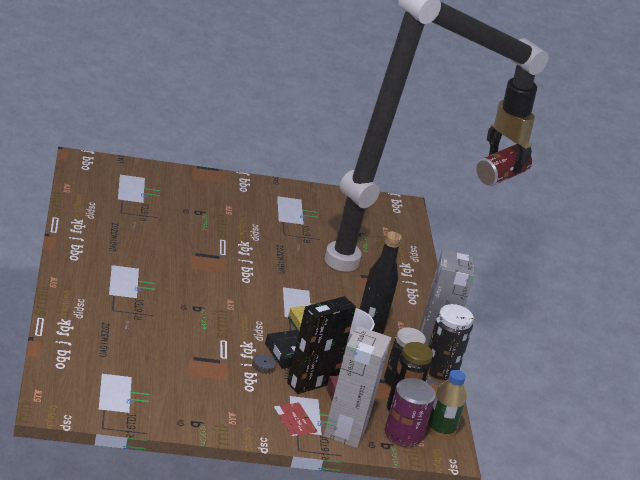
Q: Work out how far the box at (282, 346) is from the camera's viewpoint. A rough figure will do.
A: about 3.1m
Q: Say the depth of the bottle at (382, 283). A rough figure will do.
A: about 3.2m
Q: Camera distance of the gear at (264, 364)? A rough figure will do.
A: about 3.1m
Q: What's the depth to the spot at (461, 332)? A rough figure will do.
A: about 3.1m
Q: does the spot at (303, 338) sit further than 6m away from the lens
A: nope
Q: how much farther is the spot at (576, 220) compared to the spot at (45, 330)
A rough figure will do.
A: about 2.5m
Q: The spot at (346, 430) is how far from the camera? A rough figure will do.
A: about 3.0m
